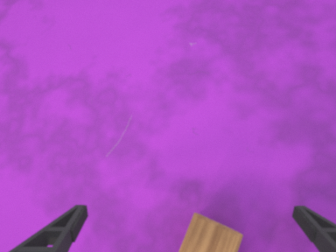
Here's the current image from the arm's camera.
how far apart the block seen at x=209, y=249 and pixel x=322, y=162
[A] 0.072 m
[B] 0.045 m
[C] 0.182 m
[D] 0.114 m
A
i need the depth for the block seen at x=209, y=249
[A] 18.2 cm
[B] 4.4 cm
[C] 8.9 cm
C
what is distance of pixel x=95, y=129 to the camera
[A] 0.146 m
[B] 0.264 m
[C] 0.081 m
A
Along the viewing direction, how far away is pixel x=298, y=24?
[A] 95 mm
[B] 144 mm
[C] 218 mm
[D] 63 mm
B
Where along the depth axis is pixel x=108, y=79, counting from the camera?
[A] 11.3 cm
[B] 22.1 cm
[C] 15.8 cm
C
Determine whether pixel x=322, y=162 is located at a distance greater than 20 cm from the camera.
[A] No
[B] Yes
A
